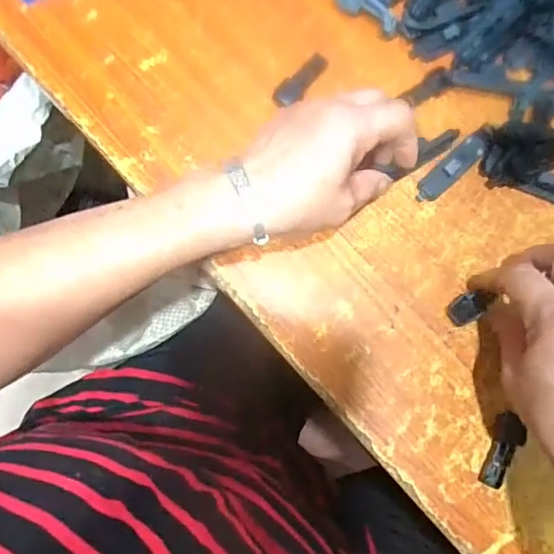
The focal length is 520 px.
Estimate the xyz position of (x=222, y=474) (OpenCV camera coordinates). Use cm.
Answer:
(-3.4, 12.3, 32.2)

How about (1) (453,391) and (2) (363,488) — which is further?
(2) (363,488)

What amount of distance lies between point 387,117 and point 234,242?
11.9cm

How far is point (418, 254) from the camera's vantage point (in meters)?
0.374

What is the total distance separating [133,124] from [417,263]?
0.230 metres

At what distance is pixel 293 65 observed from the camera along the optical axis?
1.294 feet

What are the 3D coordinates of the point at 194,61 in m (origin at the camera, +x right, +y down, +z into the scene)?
(-0.062, -0.162, 0.389)

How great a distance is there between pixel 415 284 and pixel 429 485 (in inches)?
5.36

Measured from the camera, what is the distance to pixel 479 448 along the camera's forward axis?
1.162 feet

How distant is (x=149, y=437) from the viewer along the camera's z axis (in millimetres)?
380

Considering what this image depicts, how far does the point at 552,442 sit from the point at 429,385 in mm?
95

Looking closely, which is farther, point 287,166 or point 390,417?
point 390,417

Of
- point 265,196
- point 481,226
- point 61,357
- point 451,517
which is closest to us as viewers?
point 265,196

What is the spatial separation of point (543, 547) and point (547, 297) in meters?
0.180

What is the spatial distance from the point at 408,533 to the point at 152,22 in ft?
1.573

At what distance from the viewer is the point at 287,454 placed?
1.527 feet

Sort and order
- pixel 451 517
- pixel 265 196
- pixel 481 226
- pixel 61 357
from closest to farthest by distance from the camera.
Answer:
pixel 265 196
pixel 451 517
pixel 481 226
pixel 61 357

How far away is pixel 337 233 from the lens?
37.5cm

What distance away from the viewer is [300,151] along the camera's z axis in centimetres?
30.1

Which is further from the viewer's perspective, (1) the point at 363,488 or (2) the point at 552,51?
(1) the point at 363,488

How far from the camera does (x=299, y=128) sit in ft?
0.994

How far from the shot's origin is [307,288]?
1.201 ft

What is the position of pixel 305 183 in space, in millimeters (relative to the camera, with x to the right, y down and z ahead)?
(16, -54, 300)
